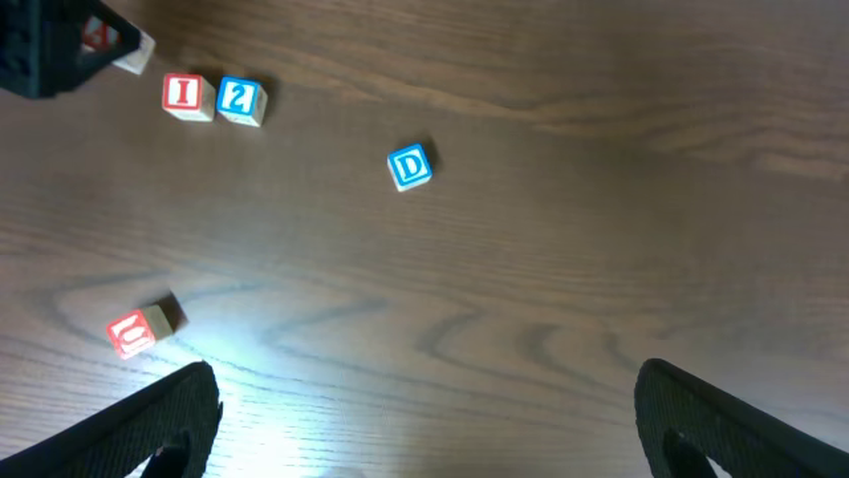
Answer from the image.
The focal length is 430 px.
required lateral move for the block located at x=243, y=98	Left.
Wrist camera up/down from the gripper axis toward the block located at x=243, y=98	Up.
forward gap from the jaw tips along the gripper's axis to the block located at x=243, y=98	0.29 m.
